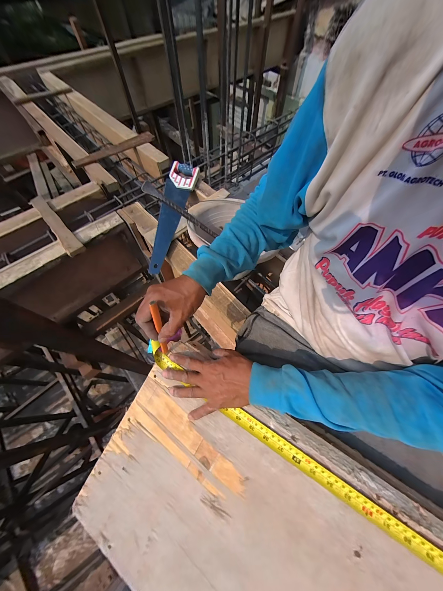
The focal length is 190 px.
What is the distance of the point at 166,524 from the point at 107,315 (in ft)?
2.806

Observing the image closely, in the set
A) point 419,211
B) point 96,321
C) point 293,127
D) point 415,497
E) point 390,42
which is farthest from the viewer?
point 96,321

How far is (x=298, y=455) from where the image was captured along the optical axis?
11.74 inches

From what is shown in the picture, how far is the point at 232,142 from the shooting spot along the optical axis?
102.7 centimetres

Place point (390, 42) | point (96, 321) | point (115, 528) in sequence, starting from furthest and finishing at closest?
point (96, 321)
point (115, 528)
point (390, 42)

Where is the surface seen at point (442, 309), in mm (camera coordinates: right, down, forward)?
(230, 15, 200)

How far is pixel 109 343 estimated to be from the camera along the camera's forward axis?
1.965 meters

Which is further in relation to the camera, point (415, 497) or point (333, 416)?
point (415, 497)

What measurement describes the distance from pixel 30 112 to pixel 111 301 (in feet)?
4.305

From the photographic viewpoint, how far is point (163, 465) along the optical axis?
340 mm

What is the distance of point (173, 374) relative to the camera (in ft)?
1.149

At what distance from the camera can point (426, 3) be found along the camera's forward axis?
114mm

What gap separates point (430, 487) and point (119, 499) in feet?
1.751

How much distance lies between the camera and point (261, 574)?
11.11 inches

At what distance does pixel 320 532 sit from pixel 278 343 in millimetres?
278

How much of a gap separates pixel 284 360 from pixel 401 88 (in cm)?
37.9

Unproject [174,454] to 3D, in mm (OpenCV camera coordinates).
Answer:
(-83, 280, 341)

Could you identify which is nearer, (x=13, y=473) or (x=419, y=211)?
(x=419, y=211)

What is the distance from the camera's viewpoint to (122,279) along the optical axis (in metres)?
0.954

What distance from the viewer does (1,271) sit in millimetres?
618

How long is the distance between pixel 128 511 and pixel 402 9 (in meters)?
0.660

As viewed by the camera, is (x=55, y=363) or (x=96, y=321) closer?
(x=96, y=321)

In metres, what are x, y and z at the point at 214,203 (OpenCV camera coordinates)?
(-0.023, -0.284, 0.596)
